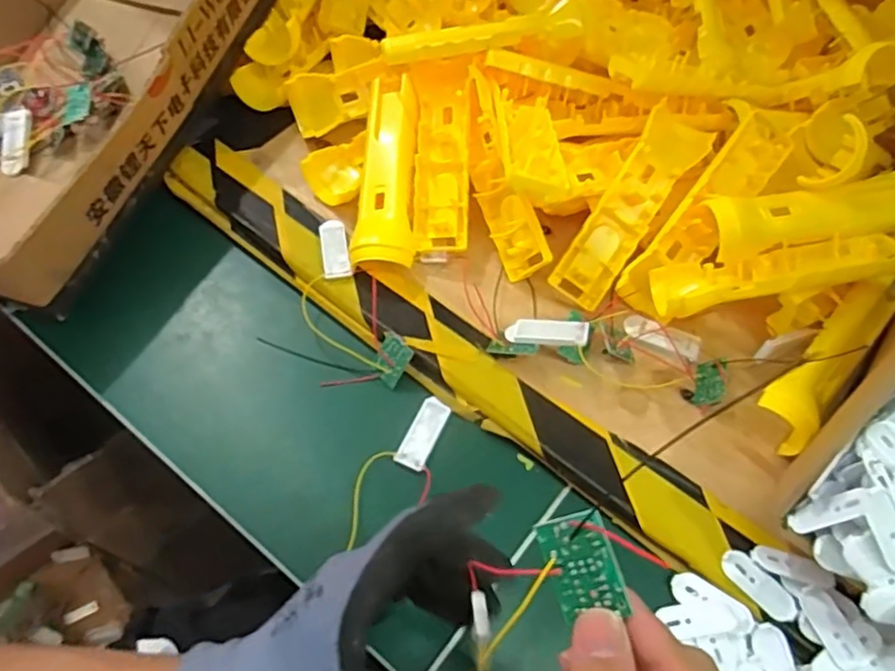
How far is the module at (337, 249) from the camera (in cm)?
51.9
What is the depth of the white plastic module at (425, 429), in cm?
45.9
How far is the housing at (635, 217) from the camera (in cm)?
49.6
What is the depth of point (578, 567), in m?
0.218
